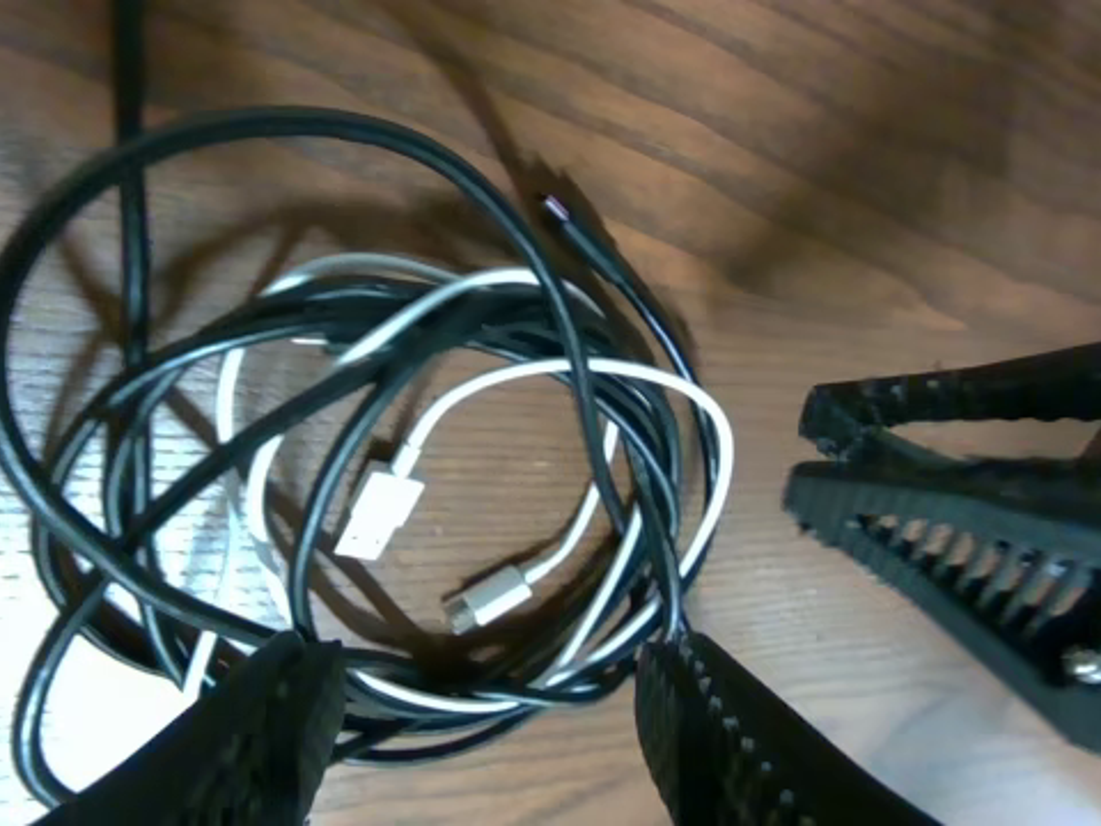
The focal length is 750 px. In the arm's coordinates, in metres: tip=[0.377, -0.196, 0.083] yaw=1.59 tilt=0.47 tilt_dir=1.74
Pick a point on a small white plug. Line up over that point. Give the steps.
Small white plug: at (386, 496)
Where the gripper would land: (324, 447)
Gap right in the image ≈ 0.018 m
Gap up in the image ≈ -0.022 m
Image right, in the arm's axes = (cos(yaw), sin(yaw)) = (cos(1.59), sin(1.59)) = (-0.019, 1.000)
Image up, in the arm's axes = (-sin(yaw), cos(yaw)) = (-1.000, -0.019)
Move = gap right × image right + gap up × image up = 0.018 × (-0.019, 1.000) + (-0.022) × (-1.000, -0.019) = (0.022, 0.018) m
Goal = tip + move = (0.377, -0.196) + (0.022, 0.018) = (0.399, -0.178) m
Distance to move = √(0.022² + 0.018²) = 0.028 m
Lined up to begin with (within 0.02 m)? 0.028 ≥ 0.02, so no
